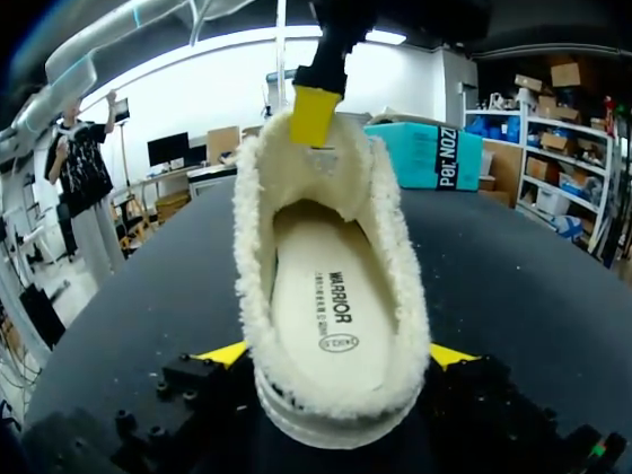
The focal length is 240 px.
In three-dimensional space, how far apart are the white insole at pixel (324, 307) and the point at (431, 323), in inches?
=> 2.9
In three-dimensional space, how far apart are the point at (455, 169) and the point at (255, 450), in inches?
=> 22.9
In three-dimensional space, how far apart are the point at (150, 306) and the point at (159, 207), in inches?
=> 120.2
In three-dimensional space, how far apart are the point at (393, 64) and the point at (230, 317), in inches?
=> 159.2
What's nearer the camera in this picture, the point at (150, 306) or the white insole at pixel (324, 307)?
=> white insole at pixel (324, 307)
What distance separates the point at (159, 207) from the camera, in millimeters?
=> 2534
